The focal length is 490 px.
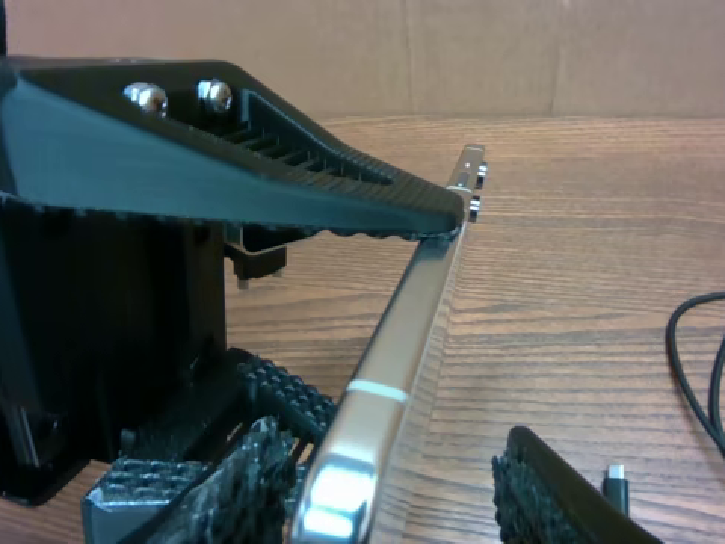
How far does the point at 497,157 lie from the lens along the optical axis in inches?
18.11

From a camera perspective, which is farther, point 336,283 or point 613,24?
point 613,24

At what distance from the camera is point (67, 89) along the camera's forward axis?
80mm

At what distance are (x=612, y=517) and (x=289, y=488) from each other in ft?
0.19

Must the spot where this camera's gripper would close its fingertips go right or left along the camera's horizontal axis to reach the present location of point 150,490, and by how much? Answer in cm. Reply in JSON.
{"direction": "left", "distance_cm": 5.7}

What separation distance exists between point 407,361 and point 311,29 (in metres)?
0.51

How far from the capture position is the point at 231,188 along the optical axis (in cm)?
8.4

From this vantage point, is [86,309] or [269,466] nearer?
[269,466]

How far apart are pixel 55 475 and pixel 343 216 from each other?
103 mm

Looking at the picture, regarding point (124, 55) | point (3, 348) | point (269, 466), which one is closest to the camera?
point (269, 466)

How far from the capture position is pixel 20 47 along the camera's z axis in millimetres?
604

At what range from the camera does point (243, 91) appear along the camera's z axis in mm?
115

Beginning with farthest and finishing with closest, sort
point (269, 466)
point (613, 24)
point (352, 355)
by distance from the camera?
point (613, 24) > point (352, 355) > point (269, 466)

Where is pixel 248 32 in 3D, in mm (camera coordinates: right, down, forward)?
(-117, -249, 517)

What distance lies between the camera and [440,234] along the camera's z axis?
0.09 metres

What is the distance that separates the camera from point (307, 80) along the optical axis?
54.0cm

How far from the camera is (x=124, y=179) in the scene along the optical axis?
0.08 metres

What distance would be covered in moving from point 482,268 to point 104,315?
29.2 cm

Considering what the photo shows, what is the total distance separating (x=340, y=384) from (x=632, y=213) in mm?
269

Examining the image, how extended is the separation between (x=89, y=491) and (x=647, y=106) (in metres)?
0.54

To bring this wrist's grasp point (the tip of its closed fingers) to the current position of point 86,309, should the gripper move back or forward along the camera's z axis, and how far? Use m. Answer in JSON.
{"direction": "forward", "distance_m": 0.018}

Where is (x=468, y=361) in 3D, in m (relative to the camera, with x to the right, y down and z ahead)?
(0.070, 0.059, 0.315)

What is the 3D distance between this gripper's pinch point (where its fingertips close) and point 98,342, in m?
0.07

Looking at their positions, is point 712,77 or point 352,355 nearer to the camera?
point 352,355

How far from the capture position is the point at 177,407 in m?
0.14

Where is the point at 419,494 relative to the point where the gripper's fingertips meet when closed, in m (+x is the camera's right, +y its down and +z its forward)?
(0.024, 0.087, 0.170)

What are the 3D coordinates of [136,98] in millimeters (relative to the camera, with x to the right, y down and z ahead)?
(-39, -30, 88)
